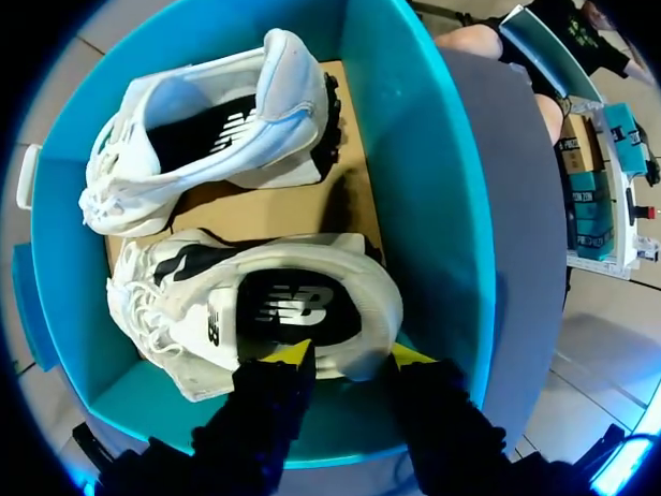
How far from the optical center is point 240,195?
0.194 meters

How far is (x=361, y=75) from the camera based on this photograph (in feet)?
0.451

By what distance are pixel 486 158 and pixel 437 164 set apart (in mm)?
192

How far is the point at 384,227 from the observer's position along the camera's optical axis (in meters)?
0.184

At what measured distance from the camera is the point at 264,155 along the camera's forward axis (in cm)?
11.5

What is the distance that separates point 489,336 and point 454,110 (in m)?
0.089

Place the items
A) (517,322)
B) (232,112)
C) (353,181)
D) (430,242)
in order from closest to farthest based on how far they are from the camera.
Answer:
(430,242), (232,112), (353,181), (517,322)

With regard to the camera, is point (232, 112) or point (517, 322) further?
point (517, 322)

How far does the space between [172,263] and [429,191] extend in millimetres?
169

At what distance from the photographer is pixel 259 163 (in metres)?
0.123

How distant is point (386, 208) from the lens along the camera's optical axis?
16.6 cm

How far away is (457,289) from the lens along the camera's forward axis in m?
0.085

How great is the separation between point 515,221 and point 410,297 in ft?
0.611

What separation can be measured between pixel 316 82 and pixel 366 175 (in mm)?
112

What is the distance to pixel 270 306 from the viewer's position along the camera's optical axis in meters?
0.154

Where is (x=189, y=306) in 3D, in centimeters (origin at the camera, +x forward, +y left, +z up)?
(10.2, 7.7, -3.0)

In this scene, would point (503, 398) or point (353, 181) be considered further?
point (503, 398)

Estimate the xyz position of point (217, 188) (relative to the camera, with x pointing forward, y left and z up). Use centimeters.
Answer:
(19.3, 10.9, 5.8)

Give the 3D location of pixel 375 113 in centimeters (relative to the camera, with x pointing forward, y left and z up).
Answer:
(13.5, -2.9, 9.4)

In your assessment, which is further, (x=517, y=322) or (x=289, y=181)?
(x=517, y=322)

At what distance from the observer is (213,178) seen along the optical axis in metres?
0.116

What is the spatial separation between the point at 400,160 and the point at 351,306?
0.099 metres

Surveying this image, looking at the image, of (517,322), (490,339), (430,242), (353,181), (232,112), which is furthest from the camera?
(517,322)
